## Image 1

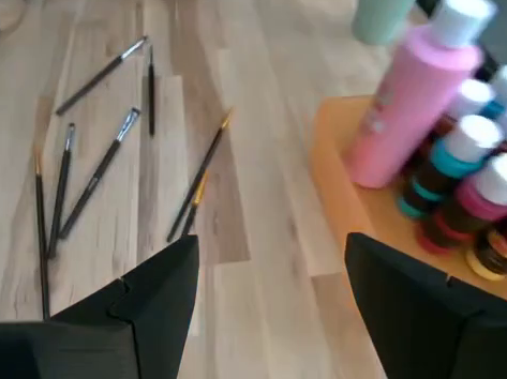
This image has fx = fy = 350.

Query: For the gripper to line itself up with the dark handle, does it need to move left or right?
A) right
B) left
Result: B
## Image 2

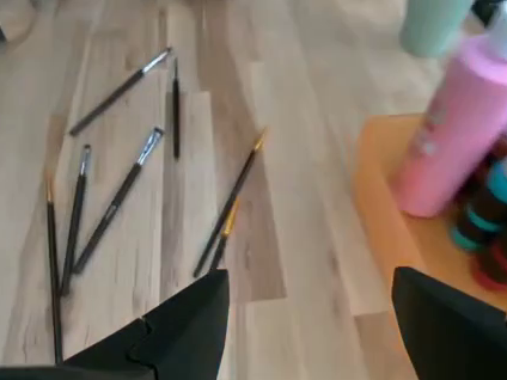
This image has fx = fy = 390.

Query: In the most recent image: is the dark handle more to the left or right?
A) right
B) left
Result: B
